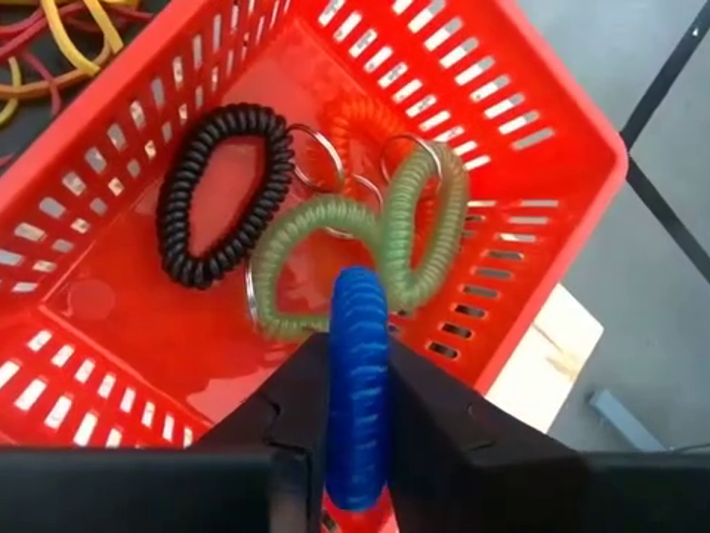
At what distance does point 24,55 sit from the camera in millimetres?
120

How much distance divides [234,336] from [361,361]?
80 millimetres

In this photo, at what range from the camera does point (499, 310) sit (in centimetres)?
13.5

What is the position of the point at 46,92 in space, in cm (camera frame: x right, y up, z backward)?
(-8.4, 4.8, -12.3)

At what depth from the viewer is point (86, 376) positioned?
125 millimetres

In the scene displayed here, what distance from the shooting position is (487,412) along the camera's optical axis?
0.231ft

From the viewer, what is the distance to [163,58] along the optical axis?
95 millimetres

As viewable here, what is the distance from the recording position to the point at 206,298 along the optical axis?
15.2cm

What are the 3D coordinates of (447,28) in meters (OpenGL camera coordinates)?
(0.025, 0.066, -0.136)

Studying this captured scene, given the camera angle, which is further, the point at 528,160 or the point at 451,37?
the point at 528,160

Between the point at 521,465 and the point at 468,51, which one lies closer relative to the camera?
the point at 521,465

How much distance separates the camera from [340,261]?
0.17 meters

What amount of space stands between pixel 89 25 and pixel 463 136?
117mm

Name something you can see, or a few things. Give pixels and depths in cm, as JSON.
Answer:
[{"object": "red basket", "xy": [539, 163], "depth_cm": 15.7}]

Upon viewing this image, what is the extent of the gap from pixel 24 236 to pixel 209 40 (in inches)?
2.38

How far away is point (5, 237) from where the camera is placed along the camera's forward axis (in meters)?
0.09

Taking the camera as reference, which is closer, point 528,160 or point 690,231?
point 528,160

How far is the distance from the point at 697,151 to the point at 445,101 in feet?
6.31
